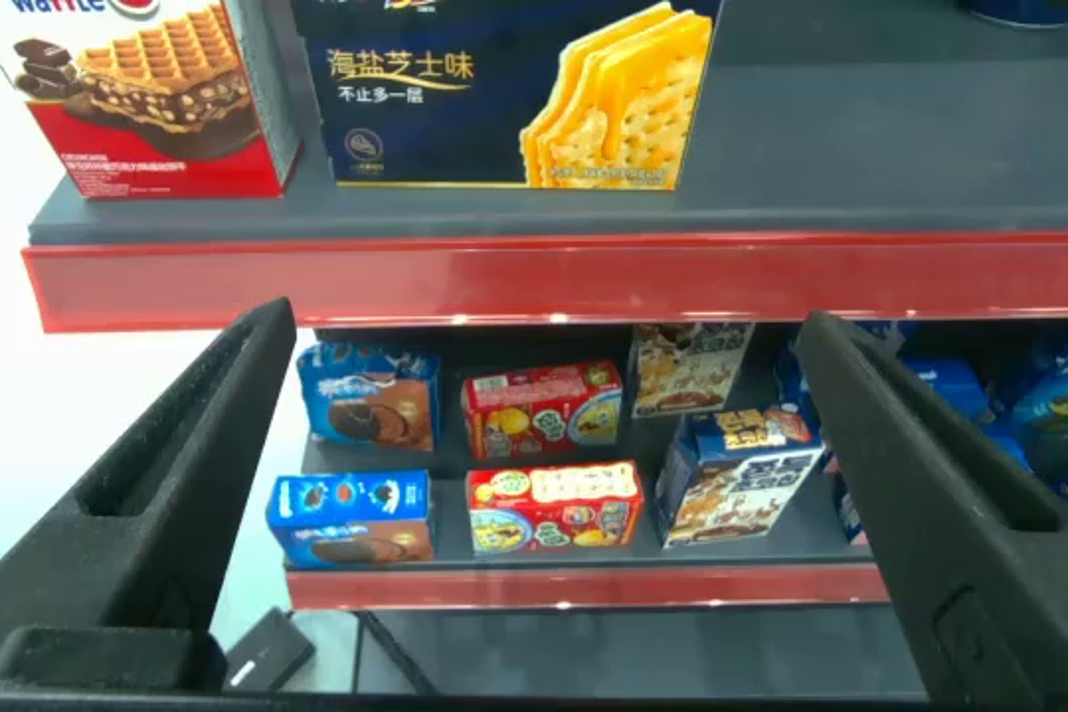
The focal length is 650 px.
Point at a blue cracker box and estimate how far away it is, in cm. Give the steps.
Pixel: (347, 521)
Edge pixels: (267, 523), (428, 516)
Apparent size = sqrt((428 - 267)^2 + (523 - 516)^2) = 161 px
True size ≈ 13.2 cm
Distance from the camera = focal length * true size / apparent size = 650 * 13.2 / 161 = 53.3 cm
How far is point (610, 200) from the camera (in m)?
0.295
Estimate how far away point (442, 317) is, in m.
0.307
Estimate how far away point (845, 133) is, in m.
0.330
